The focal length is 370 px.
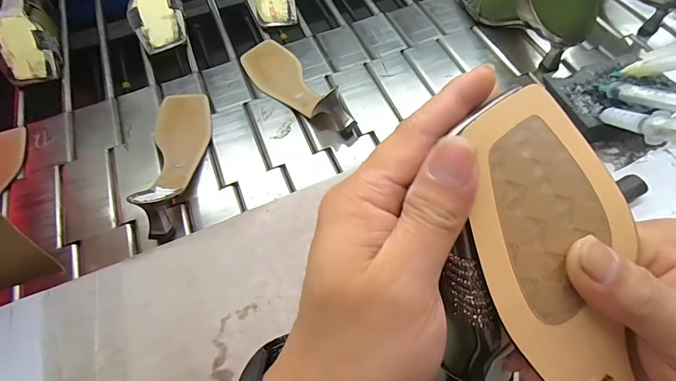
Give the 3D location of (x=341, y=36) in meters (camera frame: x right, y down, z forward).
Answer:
(0.007, -0.251, 0.603)

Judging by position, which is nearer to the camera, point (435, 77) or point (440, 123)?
point (440, 123)

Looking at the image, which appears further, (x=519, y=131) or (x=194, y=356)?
(x=194, y=356)

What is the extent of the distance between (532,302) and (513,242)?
27mm

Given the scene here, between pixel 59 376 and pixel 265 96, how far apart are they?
0.392 metres

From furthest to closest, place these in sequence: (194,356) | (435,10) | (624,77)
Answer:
(435,10)
(624,77)
(194,356)

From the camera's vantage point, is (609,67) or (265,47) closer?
(609,67)

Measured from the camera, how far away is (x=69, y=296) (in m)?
0.357

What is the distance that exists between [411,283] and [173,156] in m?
0.445

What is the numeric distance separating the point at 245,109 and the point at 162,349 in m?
0.329

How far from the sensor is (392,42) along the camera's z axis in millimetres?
589

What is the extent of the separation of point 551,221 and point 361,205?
84 millimetres

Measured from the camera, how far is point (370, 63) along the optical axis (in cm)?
57.0

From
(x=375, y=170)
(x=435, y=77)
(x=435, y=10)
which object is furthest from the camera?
(x=435, y=10)

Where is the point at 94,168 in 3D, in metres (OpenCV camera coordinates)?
(-0.318, -0.029, 0.496)

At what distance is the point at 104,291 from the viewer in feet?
1.182

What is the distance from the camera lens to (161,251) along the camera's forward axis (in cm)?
37.5

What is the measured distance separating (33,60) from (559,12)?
75.6cm

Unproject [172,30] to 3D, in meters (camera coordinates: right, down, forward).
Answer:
(-0.262, -0.254, 0.597)

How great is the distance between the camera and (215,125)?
20.64 inches

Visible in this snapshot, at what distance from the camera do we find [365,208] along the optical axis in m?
0.146

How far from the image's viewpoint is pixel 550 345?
15.5cm

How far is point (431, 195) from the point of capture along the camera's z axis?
0.451 feet
